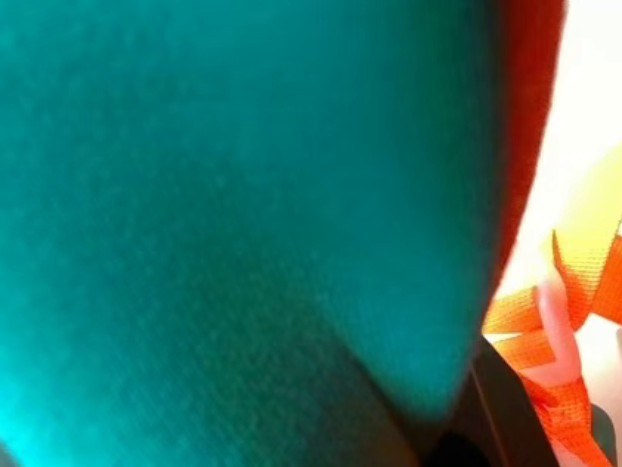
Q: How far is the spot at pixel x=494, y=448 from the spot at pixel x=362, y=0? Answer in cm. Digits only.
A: 4.7
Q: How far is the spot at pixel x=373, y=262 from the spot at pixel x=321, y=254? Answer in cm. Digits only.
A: 0.5
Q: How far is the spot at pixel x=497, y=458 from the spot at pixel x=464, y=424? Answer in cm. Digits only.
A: 0.5
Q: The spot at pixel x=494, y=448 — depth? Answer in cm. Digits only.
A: 6.2
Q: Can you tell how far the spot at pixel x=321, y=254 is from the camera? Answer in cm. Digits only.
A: 5.3
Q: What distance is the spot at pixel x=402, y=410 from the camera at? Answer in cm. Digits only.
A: 5.9
